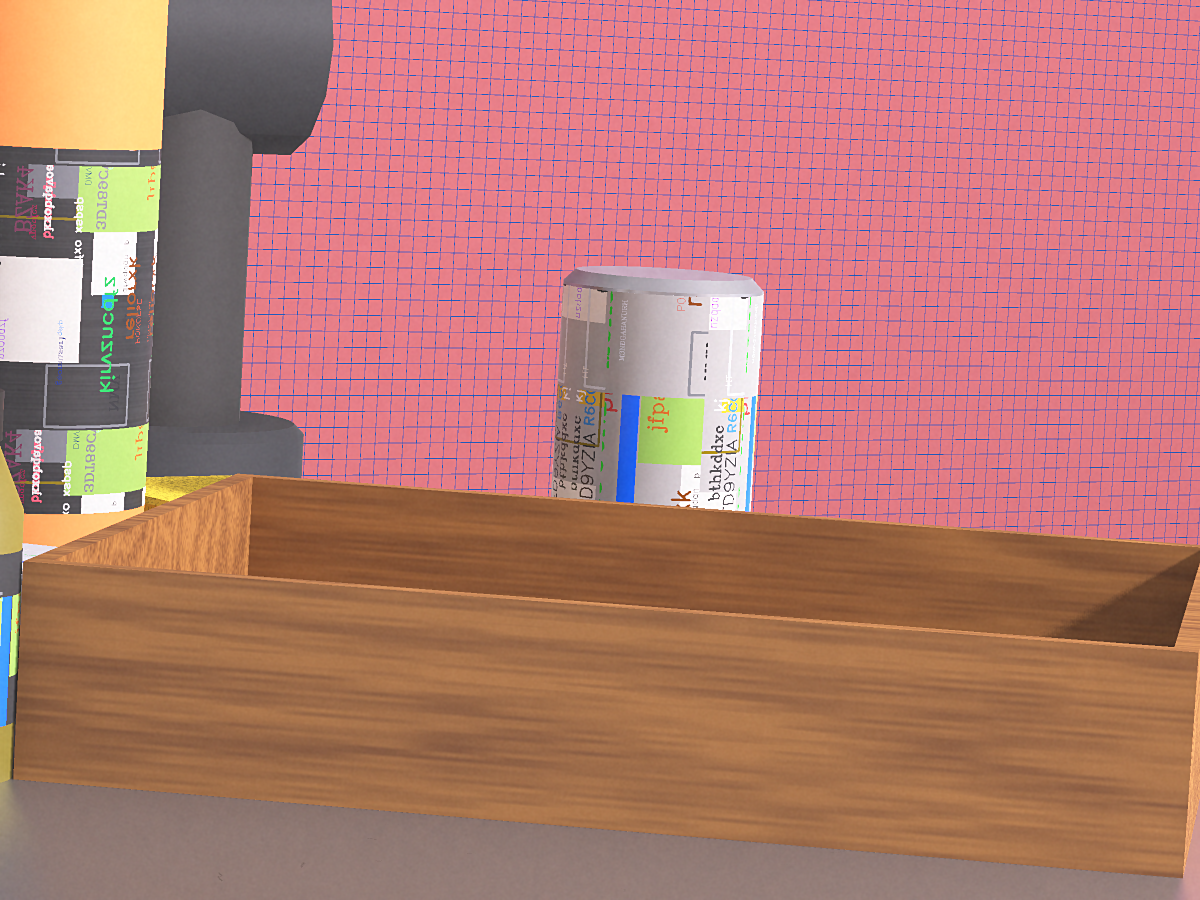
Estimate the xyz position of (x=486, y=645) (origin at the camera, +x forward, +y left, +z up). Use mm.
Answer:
(1239, 29, -50)

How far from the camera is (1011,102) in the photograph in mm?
4739

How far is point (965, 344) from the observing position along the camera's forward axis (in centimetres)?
474.2

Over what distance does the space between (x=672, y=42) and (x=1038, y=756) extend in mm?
3330

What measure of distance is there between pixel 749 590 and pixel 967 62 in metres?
3.281

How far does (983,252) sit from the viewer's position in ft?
15.556

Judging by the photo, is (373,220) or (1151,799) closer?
(1151,799)

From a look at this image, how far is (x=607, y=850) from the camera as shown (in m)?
1.209

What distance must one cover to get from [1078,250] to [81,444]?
3.359 metres

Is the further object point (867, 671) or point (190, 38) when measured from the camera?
point (190, 38)

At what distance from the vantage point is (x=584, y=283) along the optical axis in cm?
155.9

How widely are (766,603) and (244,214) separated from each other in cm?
46.9

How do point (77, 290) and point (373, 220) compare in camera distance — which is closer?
point (77, 290)

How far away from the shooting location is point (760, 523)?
146.3 cm

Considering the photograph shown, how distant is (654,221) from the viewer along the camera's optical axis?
4.529 metres

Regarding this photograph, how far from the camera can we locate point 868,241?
4.665 meters

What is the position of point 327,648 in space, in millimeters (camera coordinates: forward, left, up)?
(1245, 71, -51)
